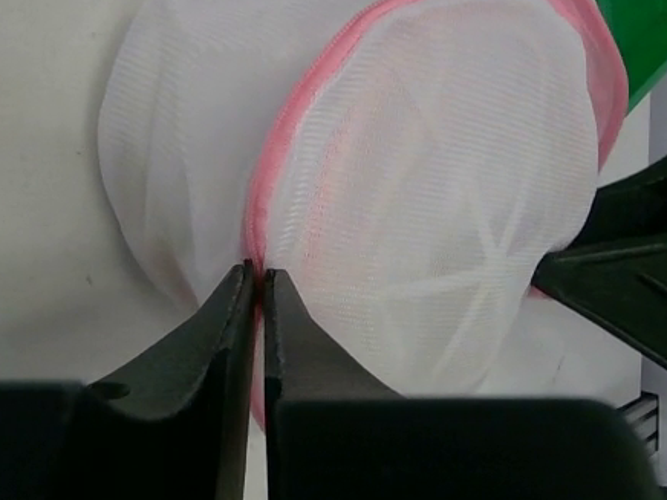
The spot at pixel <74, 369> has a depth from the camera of 23 centimeters.
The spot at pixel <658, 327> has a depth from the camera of 23 centimeters.
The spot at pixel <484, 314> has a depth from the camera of 21 centimeters.
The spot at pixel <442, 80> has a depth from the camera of 18 centimeters.
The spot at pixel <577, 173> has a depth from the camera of 22 centimeters.
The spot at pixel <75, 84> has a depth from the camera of 22 centimeters.
